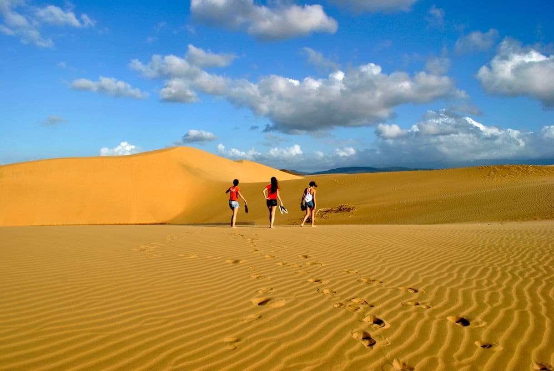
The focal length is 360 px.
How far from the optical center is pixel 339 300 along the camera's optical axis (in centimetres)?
440

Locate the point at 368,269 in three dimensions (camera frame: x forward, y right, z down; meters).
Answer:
(6.04, 1.52, 1.39)

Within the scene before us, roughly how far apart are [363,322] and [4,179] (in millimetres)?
35390

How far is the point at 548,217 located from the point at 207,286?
16627 millimetres

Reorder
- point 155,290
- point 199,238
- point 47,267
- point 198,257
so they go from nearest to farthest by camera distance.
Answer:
1. point 155,290
2. point 47,267
3. point 198,257
4. point 199,238

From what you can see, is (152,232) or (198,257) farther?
(152,232)

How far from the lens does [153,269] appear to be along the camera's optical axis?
5473 mm

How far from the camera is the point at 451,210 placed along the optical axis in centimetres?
1911

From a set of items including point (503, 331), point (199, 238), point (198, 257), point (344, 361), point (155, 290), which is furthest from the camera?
point (199, 238)

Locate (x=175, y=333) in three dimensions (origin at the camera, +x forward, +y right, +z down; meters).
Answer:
(3.36, -0.93, 1.37)

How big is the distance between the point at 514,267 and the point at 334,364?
15.9ft

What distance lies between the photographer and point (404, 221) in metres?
18.2

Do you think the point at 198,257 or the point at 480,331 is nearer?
the point at 480,331

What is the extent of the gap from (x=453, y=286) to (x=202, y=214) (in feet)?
78.2

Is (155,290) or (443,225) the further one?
(443,225)

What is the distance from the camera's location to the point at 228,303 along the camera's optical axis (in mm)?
4164

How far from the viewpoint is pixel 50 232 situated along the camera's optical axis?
10000 millimetres

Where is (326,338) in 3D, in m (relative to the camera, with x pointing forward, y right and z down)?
(3.38, 0.46, 1.42)

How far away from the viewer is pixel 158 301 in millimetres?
4121

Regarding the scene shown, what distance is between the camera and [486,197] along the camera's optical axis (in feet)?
66.2

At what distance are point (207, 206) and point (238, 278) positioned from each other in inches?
964

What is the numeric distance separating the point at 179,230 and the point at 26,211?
21.3 m

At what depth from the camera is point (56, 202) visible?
2775 centimetres
